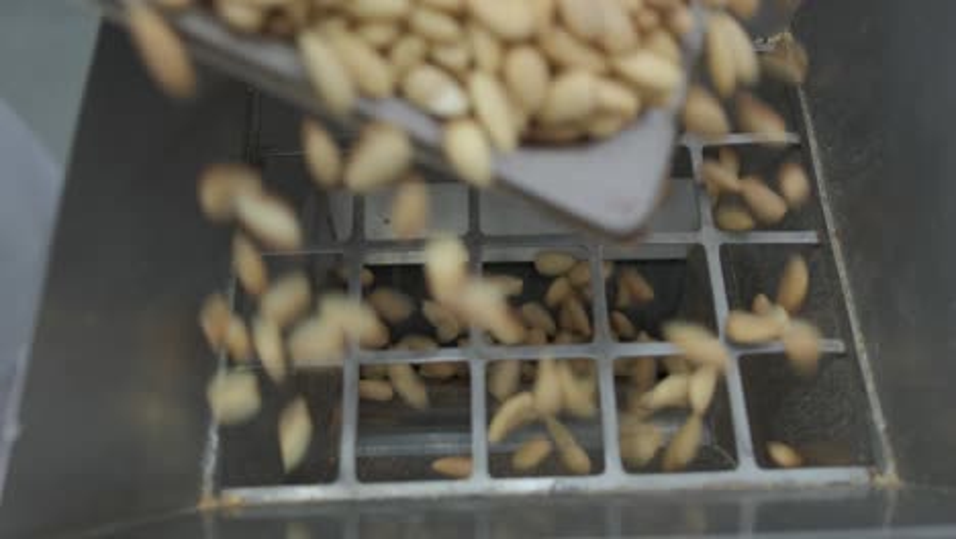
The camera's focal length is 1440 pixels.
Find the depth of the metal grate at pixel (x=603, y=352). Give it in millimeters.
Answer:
Maybe 436 millimeters.
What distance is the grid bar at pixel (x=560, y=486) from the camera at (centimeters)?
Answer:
It's 41.9 centimeters away.
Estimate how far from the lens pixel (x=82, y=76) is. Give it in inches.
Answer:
That's 14.1 inches.
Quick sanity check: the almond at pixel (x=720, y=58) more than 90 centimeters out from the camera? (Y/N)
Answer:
N.
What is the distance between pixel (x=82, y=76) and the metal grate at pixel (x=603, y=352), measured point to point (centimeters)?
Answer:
About 17.3 centimeters.
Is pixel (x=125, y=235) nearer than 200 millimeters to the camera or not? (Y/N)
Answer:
N.
